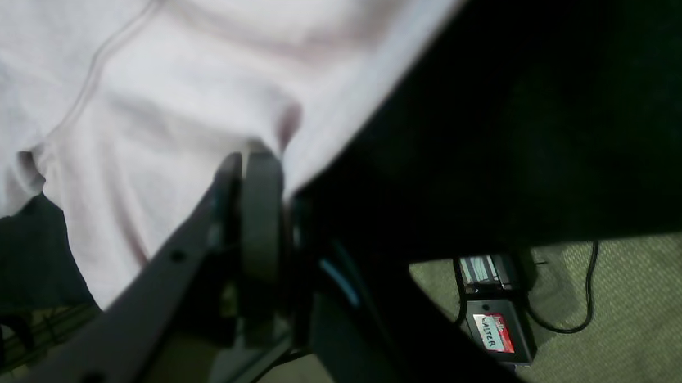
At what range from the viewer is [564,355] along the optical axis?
0.83m

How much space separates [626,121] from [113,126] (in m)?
0.14

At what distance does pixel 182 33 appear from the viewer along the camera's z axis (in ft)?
0.39

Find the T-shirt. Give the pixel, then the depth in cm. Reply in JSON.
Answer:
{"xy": [75, 34], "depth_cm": 15.3}

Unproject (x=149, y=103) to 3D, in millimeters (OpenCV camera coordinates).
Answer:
(-56, -26, 127)

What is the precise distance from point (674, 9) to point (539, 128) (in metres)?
0.03

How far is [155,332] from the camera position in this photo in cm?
6.0

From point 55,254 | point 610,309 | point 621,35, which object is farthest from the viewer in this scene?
point 610,309

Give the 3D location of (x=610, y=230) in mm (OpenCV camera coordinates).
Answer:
(50, 8, 94)

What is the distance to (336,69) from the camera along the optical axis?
0.10 m

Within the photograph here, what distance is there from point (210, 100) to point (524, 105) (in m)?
0.07

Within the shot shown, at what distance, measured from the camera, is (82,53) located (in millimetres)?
153

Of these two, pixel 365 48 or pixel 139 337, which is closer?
pixel 139 337

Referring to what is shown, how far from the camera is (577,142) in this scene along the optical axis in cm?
9.1

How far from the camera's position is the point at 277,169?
0.328ft

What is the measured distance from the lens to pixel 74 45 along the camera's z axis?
155mm

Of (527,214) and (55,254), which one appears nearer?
(527,214)

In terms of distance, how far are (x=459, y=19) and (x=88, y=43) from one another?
4.96 inches
